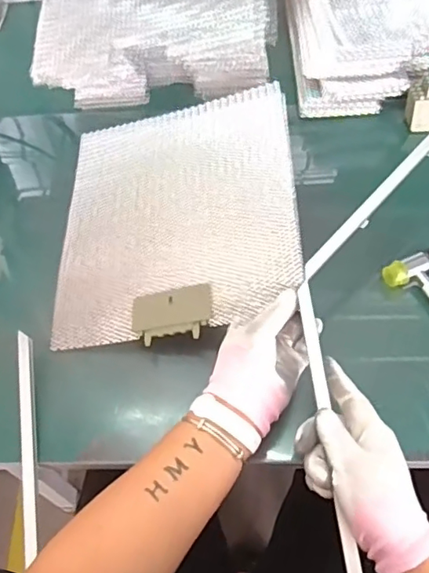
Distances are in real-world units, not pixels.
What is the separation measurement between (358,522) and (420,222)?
0.82m

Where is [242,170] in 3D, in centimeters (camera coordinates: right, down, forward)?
(3.2, -13.1, 63.5)

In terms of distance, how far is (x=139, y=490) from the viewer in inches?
16.77

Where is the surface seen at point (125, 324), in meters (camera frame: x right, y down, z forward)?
(-0.094, 0.040, 0.574)

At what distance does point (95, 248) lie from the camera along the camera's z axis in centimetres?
64.0

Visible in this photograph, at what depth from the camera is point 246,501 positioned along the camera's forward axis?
1.22 m

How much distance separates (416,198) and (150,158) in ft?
2.05

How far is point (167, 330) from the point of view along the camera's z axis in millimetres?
551

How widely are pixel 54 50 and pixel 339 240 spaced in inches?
16.86

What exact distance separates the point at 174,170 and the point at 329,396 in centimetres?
34.0

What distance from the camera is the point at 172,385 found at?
1.906 feet

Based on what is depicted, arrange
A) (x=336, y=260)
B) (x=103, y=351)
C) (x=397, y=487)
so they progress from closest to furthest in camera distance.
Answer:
(x=397, y=487) → (x=103, y=351) → (x=336, y=260)

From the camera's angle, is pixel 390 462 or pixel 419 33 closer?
pixel 390 462

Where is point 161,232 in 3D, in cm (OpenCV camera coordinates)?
(-6.1, -6.1, 62.8)

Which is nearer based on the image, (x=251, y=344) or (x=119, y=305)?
(x=251, y=344)

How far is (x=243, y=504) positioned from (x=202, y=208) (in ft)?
2.74

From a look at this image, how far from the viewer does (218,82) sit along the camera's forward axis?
77.9 centimetres

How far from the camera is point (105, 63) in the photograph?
68.2 cm

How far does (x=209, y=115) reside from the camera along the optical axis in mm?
704

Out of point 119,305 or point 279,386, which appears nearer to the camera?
point 279,386

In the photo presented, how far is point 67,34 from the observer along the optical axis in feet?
2.29

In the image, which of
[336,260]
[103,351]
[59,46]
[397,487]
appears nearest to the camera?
[397,487]

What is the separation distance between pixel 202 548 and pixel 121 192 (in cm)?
47.5
